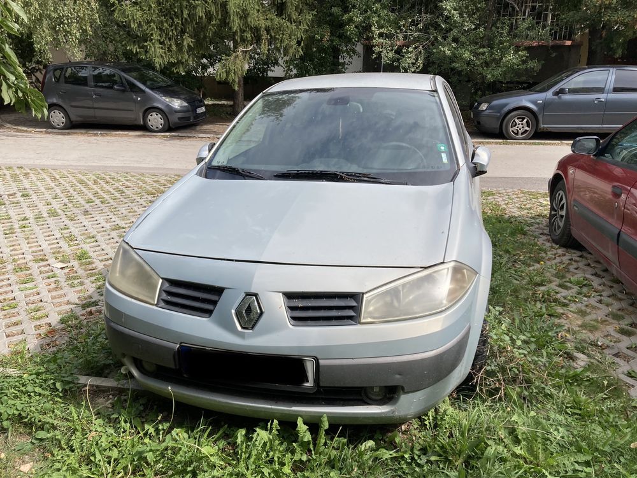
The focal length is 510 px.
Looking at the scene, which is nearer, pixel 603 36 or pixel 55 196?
pixel 55 196

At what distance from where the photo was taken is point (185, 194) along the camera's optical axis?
3082 millimetres

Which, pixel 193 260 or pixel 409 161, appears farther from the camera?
pixel 409 161

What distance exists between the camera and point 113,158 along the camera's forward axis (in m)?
10.4

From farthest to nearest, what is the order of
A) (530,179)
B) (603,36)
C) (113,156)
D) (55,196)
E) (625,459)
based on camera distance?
(603,36) > (113,156) > (530,179) > (55,196) > (625,459)

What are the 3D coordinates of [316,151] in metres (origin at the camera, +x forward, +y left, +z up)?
(3.34, 0.01, 0.57)

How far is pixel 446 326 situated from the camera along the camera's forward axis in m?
2.20

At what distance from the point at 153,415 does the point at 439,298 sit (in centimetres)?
162

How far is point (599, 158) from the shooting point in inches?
167

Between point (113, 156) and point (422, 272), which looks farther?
point (113, 156)

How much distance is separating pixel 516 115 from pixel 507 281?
29.0 ft

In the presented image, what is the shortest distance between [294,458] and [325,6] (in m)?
14.4

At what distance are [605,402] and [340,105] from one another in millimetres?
2461

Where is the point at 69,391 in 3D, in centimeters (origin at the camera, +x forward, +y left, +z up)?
(287, 141, -87)

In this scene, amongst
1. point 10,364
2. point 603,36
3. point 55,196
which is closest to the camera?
point 10,364

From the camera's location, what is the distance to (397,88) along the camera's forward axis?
3.74 m

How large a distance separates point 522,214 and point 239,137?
14.0 feet

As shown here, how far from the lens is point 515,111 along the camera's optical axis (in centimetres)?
1185

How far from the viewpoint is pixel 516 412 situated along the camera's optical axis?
260 centimetres

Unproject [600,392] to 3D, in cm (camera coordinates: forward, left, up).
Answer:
(282, -157, -86)

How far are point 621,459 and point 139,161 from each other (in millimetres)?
9551

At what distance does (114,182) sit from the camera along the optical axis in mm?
8164

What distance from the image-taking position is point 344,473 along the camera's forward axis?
2258 mm
